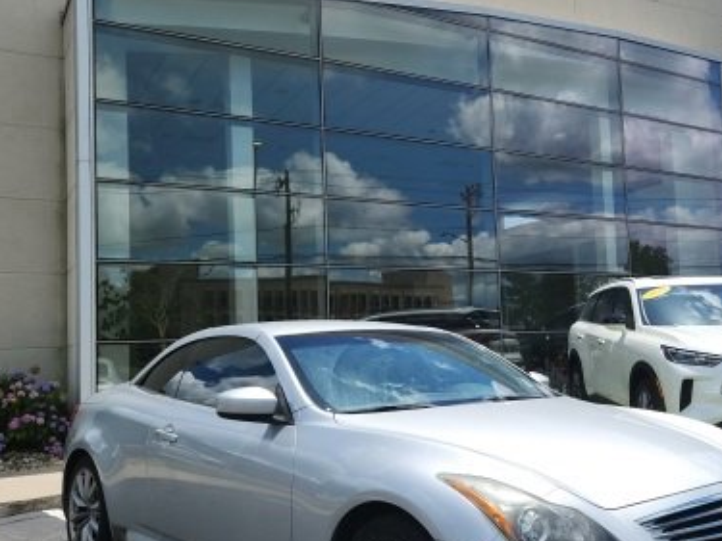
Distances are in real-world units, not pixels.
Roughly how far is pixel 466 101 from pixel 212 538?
12.4m

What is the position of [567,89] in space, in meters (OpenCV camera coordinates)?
(3.78, -3.32, 17.18)

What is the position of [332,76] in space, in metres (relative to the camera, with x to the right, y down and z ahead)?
(-0.43, -2.95, 14.50)

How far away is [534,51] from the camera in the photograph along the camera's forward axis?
1671 centimetres

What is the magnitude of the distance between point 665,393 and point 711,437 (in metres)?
4.34

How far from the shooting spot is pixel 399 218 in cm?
1497

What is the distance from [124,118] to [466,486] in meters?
10.7

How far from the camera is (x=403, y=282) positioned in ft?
48.8

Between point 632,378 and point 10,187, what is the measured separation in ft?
28.9

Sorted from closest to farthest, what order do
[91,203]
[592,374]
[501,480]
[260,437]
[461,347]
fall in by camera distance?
[501,480] → [260,437] → [461,347] → [592,374] → [91,203]

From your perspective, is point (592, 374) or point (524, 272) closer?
point (592, 374)

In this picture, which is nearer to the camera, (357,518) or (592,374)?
(357,518)

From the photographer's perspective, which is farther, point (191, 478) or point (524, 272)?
point (524, 272)

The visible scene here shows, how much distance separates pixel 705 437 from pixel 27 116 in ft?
38.4

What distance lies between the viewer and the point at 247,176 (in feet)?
45.1

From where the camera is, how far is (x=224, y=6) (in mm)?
13777

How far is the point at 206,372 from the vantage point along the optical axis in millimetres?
5193

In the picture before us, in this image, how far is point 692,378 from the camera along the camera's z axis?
312 inches

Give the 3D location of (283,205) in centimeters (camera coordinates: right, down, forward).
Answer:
(-111, -95, 1393)

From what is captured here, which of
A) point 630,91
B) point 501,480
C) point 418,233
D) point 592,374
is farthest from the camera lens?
point 630,91

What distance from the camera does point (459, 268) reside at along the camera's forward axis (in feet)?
50.7

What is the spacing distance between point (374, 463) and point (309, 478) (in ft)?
1.29

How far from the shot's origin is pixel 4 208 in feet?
43.6
